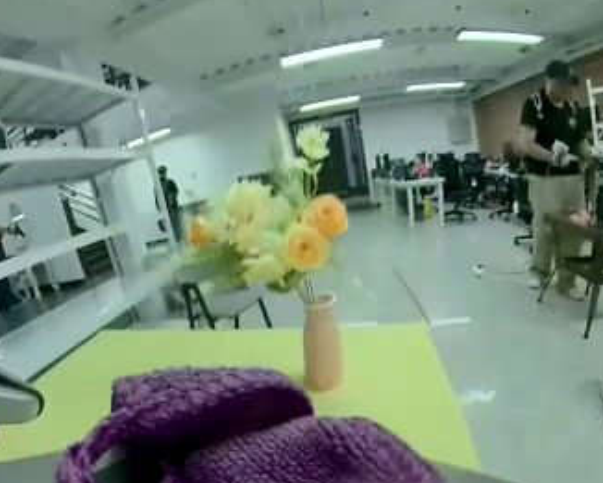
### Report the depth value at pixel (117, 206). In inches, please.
72.9

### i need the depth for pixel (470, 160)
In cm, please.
560.3

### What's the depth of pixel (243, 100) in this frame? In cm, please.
510.8

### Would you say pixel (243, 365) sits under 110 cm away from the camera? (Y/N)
Y.

